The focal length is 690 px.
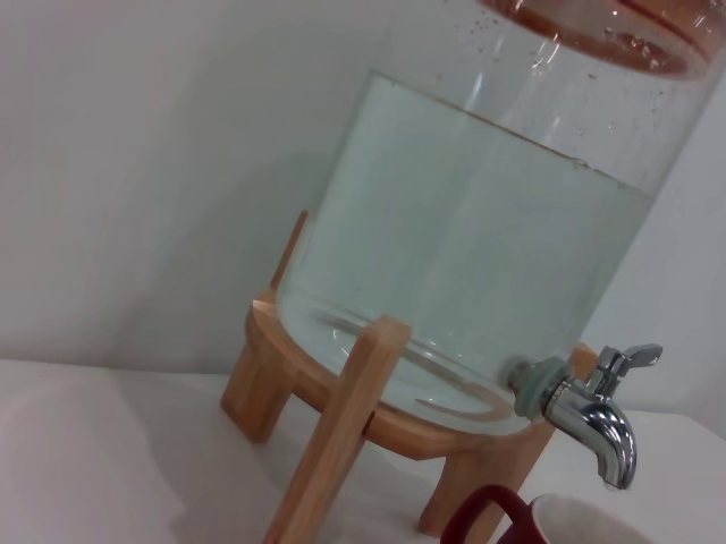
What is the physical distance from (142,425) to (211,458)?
43 mm

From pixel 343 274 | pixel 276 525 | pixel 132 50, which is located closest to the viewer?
pixel 276 525

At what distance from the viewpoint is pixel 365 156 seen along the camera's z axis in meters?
0.31

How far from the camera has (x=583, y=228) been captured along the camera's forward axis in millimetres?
291

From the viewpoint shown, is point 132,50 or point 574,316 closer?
point 574,316

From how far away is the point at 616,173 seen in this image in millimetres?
285

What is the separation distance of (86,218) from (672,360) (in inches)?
25.89

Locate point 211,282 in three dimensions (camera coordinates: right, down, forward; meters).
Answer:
(-0.095, 0.005, 0.458)

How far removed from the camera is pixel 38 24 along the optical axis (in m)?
0.35

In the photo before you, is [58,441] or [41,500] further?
[58,441]

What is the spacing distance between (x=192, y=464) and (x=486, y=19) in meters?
0.27

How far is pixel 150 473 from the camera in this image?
0.36 metres

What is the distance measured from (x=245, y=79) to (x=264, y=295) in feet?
0.45

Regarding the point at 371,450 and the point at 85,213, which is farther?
the point at 371,450

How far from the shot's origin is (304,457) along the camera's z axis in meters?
0.28

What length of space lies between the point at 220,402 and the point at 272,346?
0.16 meters

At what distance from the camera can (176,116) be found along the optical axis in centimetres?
40.0

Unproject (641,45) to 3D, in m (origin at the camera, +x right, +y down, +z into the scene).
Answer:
(0.112, -0.090, 0.274)

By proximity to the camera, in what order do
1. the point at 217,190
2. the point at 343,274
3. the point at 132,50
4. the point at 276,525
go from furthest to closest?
the point at 217,190, the point at 132,50, the point at 343,274, the point at 276,525

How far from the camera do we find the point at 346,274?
0.32m

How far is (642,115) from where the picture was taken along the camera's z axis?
0.924 feet

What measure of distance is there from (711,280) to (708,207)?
10.3cm

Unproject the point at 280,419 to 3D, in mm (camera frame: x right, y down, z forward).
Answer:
(-50, 96, 457)
